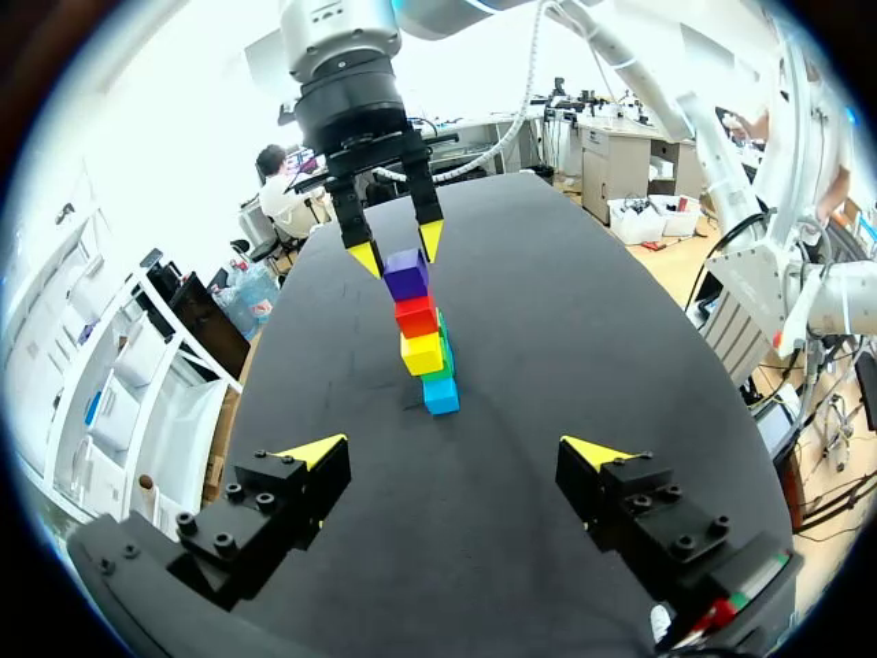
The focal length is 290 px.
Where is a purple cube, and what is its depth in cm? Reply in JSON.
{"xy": [406, 274], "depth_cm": 22.6}
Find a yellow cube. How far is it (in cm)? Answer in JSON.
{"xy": [421, 352], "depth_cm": 24.4}
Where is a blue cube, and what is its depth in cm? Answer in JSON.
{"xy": [440, 391], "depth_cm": 28.0}
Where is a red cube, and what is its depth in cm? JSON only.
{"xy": [415, 314], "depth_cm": 23.9}
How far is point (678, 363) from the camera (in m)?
0.27
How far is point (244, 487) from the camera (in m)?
0.07
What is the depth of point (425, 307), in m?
0.24
